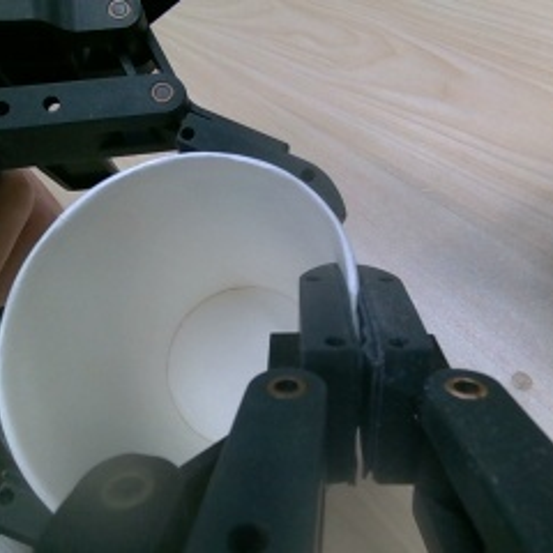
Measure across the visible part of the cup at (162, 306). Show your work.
Physical size: about 6.5 cm
Endpoints: (11, 445), (298, 183)
Size in pixels = sqrt((298 - 11)^2 + (445 - 183)^2) = 389 px
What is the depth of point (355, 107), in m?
0.270
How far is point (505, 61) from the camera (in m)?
0.247
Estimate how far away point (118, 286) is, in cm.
10.9
